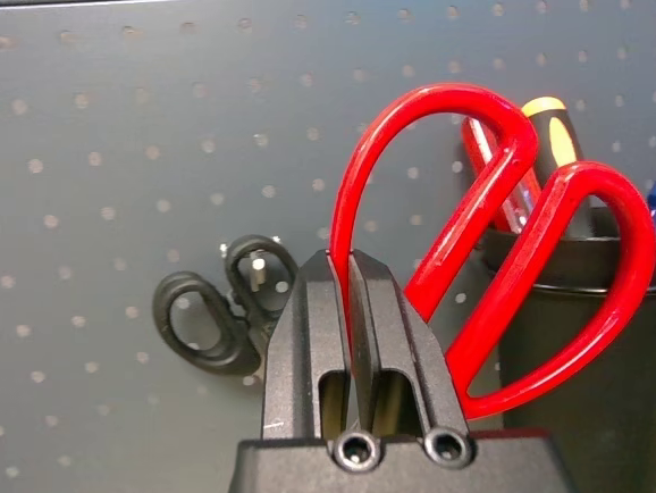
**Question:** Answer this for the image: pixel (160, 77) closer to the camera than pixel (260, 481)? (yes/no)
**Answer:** No

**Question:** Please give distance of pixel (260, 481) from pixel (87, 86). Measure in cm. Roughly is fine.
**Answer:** Approx. 17 centimeters

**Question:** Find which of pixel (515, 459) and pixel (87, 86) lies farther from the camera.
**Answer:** Pixel (87, 86)

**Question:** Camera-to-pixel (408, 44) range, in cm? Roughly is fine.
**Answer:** Approx. 20 centimeters

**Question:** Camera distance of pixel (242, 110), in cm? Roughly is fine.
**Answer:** Approx. 20 centimeters

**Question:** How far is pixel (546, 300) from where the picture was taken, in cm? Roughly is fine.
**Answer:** Approx. 18 centimeters

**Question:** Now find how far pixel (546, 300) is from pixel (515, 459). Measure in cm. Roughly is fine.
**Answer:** Approx. 10 centimeters

